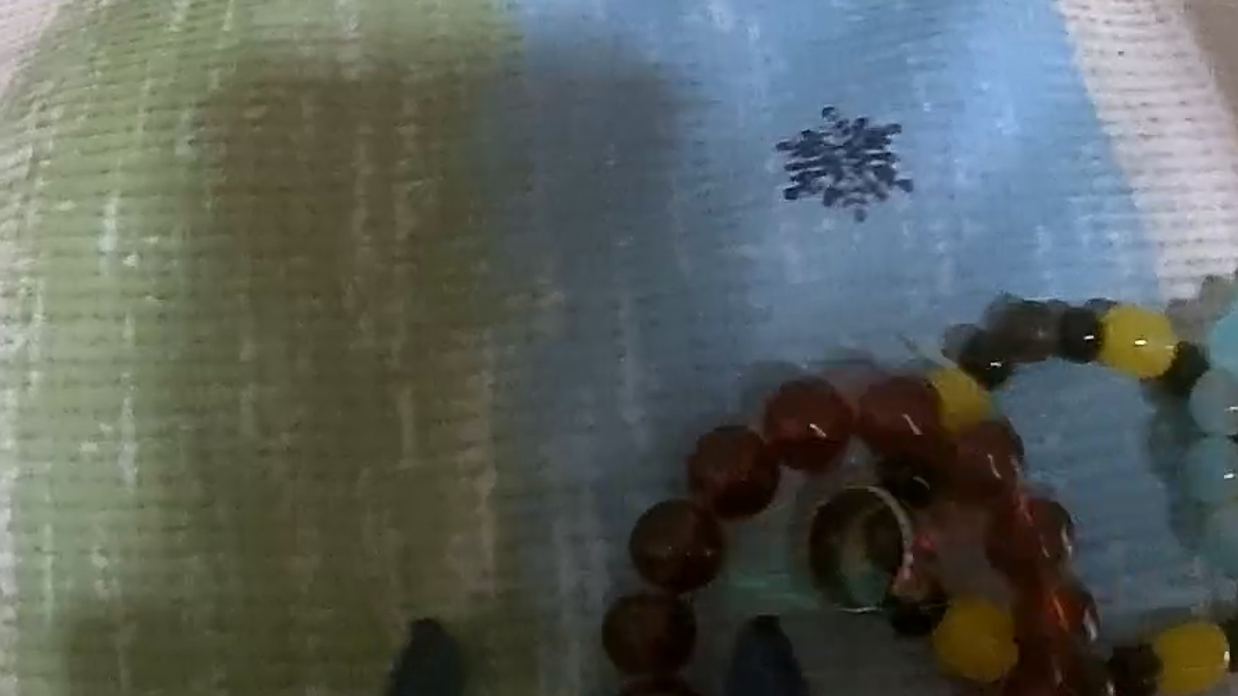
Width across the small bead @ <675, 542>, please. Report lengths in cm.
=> 1.3 cm.
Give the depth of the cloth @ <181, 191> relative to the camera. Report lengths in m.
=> 0.133 m.
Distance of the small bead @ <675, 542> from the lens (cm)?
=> 11.7 cm.
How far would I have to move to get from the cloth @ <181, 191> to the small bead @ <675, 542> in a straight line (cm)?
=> 10.3 cm.
